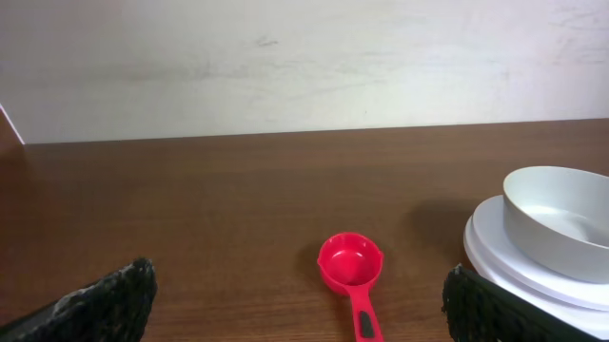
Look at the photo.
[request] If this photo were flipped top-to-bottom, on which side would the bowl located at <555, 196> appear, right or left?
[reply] Right.
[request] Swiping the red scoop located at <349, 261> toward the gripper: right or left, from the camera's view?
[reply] Left.
